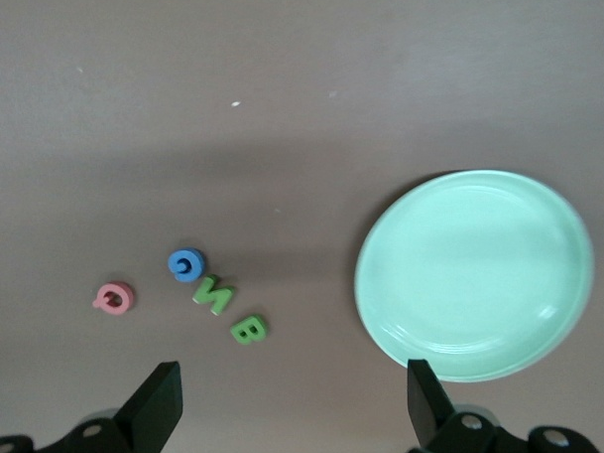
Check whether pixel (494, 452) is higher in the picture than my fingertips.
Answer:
no
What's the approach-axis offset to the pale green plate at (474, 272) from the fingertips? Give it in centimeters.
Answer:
18.5
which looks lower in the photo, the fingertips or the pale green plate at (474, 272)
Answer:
the fingertips
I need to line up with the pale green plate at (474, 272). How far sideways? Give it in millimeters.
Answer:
154 to the right
